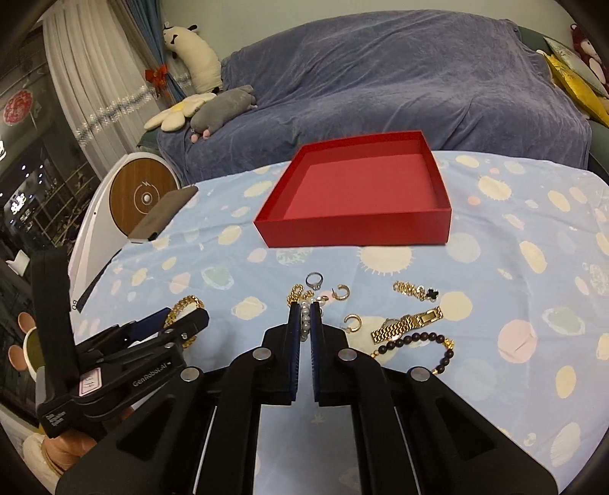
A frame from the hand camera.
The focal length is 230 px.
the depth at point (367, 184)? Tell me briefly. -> Maybe 364 millimeters.
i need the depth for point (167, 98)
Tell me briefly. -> Somewhere near 1283 millimeters.
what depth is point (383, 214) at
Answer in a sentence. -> I'd estimate 233 millimeters.
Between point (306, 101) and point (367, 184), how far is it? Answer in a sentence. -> They're about 864 millimeters apart.
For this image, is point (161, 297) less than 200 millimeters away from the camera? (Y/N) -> N
